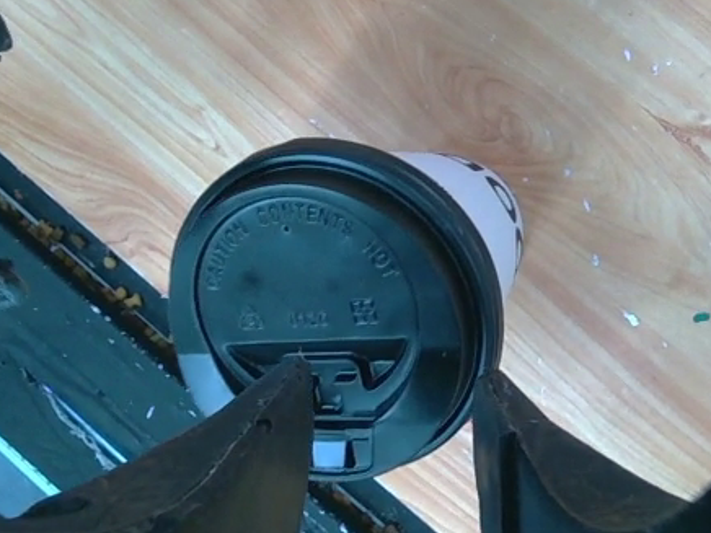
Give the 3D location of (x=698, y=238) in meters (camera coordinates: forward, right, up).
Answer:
(0.242, 0.124, 0.010)

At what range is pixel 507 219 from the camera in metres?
0.232

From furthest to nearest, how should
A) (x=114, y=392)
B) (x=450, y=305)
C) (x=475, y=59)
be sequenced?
(x=114, y=392)
(x=475, y=59)
(x=450, y=305)

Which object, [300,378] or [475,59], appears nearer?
[300,378]

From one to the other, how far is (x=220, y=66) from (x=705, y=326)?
0.223 metres

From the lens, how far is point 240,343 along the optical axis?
0.182 metres

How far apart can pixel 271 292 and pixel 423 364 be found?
4.2 centimetres

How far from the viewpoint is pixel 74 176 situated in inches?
14.00

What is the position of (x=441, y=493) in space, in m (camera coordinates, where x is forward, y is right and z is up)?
(0.313, 0.039, -0.103)

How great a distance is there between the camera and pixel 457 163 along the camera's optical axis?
23.9 cm

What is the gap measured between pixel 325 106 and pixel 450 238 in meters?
0.147

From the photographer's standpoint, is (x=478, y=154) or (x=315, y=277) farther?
(x=478, y=154)

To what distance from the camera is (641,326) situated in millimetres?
258

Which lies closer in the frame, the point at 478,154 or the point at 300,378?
the point at 300,378

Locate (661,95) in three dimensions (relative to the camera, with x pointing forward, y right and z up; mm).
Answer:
(236, 107, 60)

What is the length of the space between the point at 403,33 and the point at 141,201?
0.496 feet

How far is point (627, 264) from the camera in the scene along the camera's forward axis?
0.255 metres

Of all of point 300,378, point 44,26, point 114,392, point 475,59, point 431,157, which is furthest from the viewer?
point 114,392

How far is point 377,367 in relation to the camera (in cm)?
17.0

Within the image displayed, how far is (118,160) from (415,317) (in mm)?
226

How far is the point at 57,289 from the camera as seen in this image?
38.0 cm

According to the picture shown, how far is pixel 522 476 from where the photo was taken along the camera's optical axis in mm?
84

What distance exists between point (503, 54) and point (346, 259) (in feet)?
0.431
